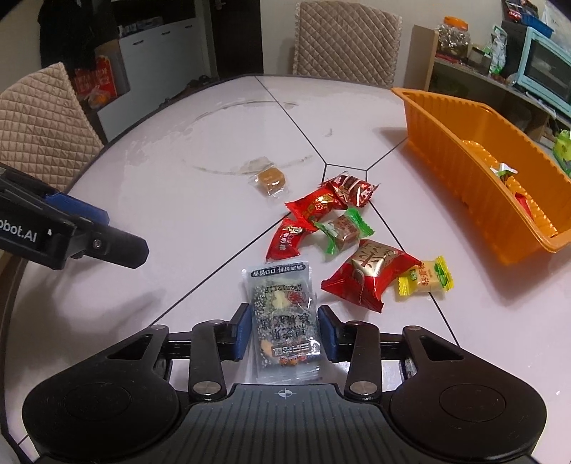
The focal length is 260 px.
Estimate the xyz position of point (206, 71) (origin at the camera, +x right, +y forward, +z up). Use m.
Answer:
(-0.927, 2.543, 2.051)

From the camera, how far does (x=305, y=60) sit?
0.929m

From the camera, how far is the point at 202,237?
0.728 ft

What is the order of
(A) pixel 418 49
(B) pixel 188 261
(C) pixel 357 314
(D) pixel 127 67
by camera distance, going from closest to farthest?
1. (C) pixel 357 314
2. (B) pixel 188 261
3. (A) pixel 418 49
4. (D) pixel 127 67

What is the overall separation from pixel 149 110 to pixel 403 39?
2094mm

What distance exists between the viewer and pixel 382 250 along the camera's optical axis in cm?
16.7

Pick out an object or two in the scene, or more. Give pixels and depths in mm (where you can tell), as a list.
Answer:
- large red-and-gold packet (371, 275): 154 mm
- toaster oven (546, 68)
- orange basket (475, 171): 198 mm
- pale table (178, 221): 235 mm
- green-wrapped candy (343, 232): 200 mm
- grey printed snack packet (282, 314): 136 mm

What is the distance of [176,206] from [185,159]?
8.6 cm

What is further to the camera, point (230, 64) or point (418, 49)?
point (230, 64)

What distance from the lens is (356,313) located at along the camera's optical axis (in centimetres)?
17.7

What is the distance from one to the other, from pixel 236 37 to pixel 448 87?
2.332 m

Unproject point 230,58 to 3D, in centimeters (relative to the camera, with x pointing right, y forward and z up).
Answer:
(-62.3, 242.4, 212.5)

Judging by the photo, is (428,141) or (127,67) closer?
(428,141)

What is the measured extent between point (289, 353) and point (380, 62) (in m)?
1.147

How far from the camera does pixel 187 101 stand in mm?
439

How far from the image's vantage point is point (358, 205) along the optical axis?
0.224 meters

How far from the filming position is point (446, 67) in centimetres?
92.0

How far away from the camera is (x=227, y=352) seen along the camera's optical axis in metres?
0.089
